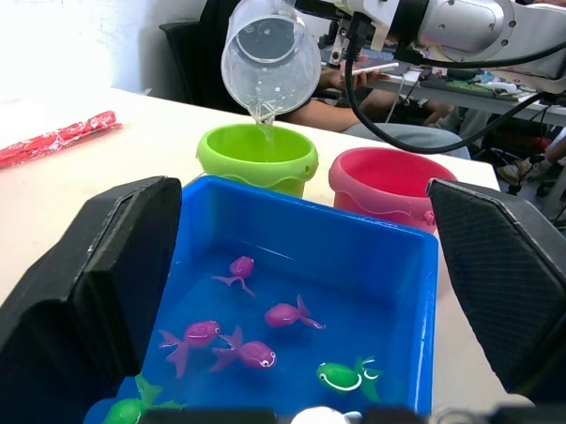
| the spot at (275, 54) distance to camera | 32.4 centimeters |
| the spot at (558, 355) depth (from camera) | 5.8 centimeters |
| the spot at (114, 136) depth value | 56.8 centimeters |
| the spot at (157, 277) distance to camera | 7.9 centimeters |
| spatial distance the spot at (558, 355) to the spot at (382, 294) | 22.4 centimeters |
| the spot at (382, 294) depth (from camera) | 27.7 centimeters |
